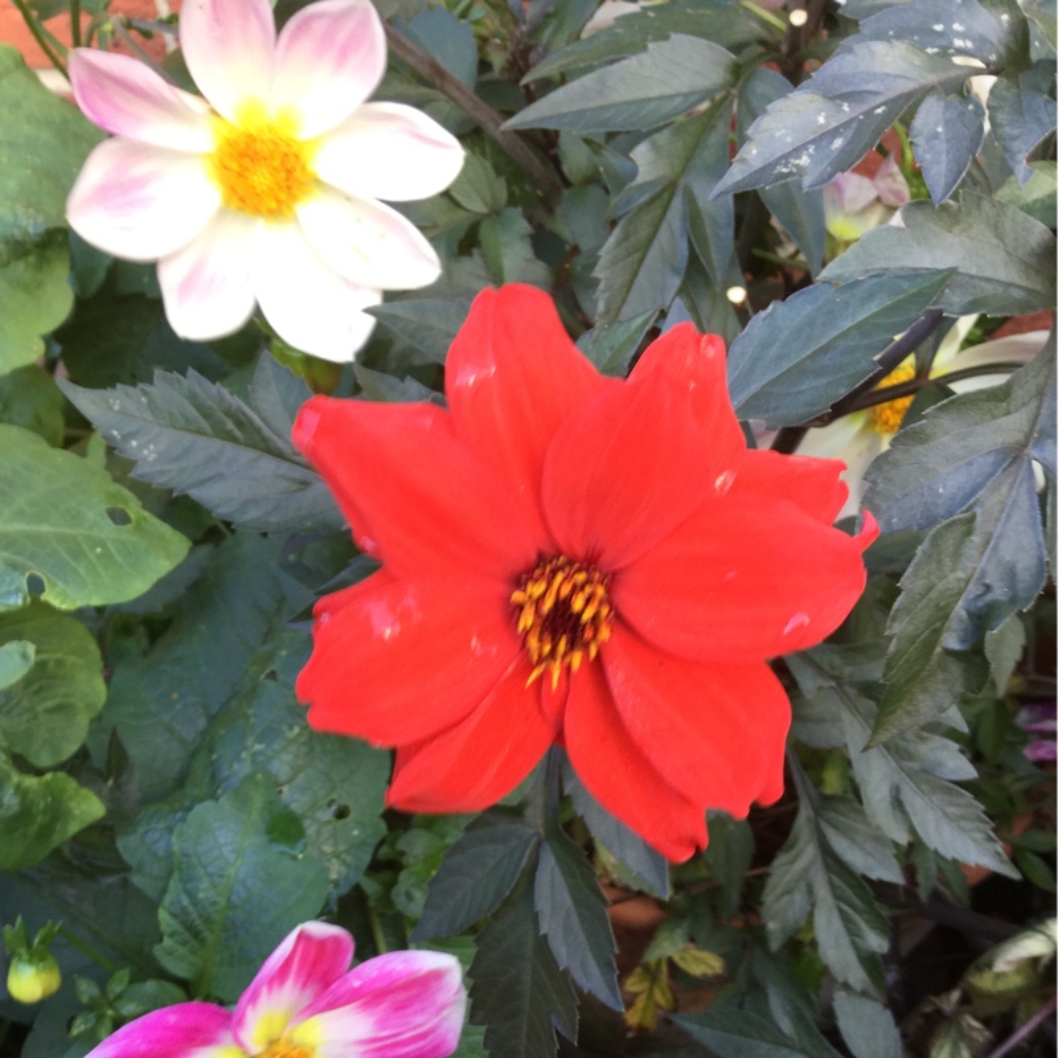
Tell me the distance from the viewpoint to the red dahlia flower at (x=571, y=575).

23.9 centimetres

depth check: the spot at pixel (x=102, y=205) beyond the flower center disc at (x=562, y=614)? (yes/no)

yes

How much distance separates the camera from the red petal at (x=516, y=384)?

22.7 centimetres

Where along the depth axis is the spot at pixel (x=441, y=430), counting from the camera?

22.3 centimetres

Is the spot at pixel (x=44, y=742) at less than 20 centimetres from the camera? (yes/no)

no

